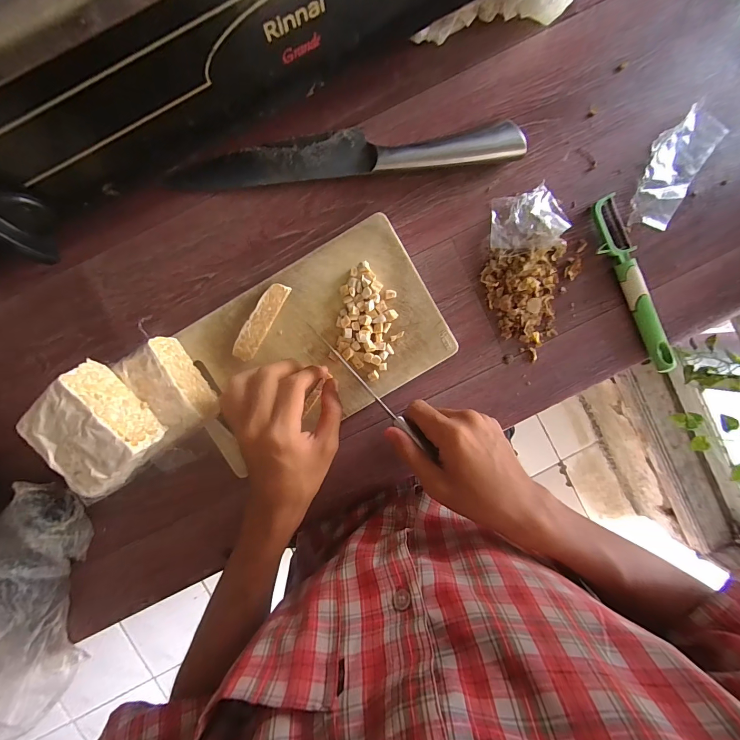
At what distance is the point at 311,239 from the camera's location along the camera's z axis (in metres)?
0.317

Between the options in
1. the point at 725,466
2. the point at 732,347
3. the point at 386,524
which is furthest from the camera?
the point at 725,466

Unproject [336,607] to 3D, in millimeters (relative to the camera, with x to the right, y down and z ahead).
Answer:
(-24, 162, 233)

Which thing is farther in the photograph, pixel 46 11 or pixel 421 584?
pixel 421 584

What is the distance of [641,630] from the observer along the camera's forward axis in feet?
0.661

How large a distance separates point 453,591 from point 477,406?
0.544 ft

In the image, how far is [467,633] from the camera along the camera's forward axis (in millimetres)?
198

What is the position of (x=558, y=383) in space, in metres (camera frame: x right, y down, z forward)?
(0.184, 0.013, 0.338)

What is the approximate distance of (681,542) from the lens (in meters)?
1.003

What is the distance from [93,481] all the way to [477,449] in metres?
0.286

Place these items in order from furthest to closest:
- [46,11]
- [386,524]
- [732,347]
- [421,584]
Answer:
[732,347], [386,524], [421,584], [46,11]

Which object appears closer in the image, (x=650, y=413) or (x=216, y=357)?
(x=216, y=357)

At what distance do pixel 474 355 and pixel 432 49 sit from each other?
0.280 metres

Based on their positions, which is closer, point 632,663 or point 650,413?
point 632,663

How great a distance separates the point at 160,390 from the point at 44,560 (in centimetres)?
18.3

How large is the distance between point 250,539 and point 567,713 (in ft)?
0.776

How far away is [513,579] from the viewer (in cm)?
23.2

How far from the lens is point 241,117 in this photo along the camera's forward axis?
0.248 metres

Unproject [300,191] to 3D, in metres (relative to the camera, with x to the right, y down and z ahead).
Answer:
(-0.065, -0.166, 0.311)

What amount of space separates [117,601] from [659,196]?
650 mm

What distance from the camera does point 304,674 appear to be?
7.80 inches

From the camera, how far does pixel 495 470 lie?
0.259 m

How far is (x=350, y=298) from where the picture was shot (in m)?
0.307
